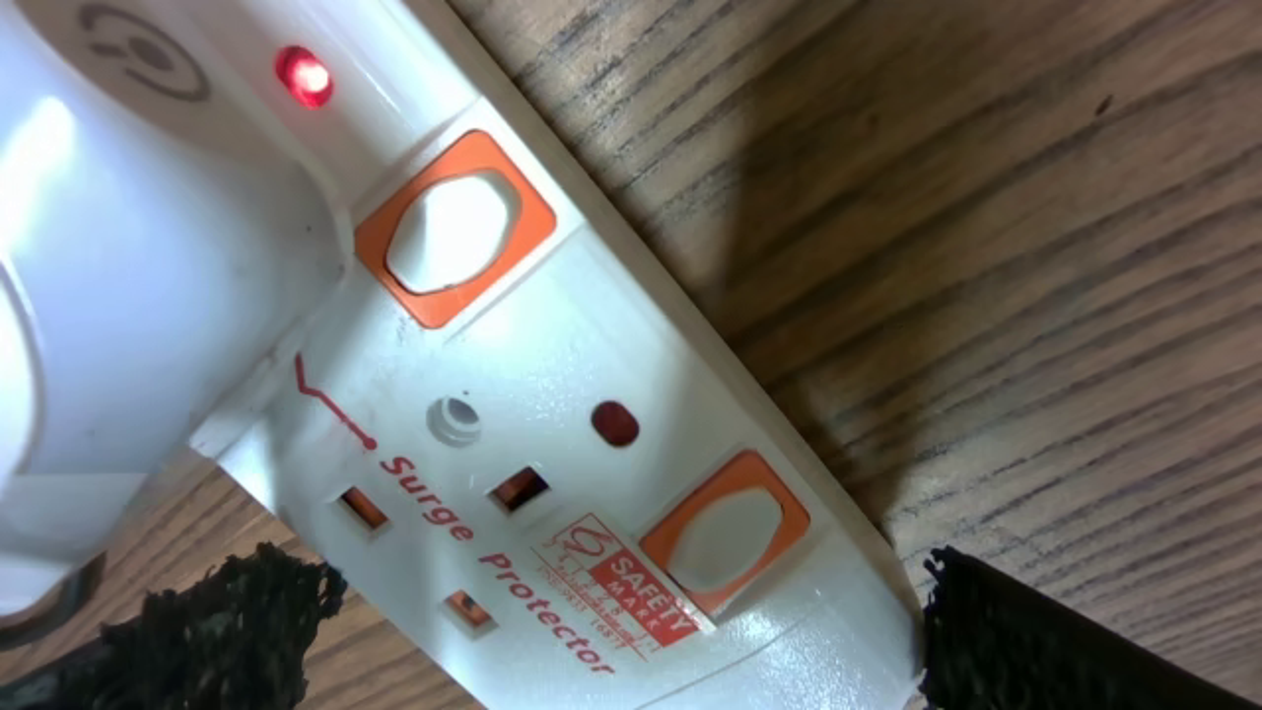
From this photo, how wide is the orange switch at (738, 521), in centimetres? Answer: 2.0
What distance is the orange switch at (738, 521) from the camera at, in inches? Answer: 3.5
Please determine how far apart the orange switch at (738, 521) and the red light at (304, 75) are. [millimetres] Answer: 77
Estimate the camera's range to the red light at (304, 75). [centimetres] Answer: 7.1
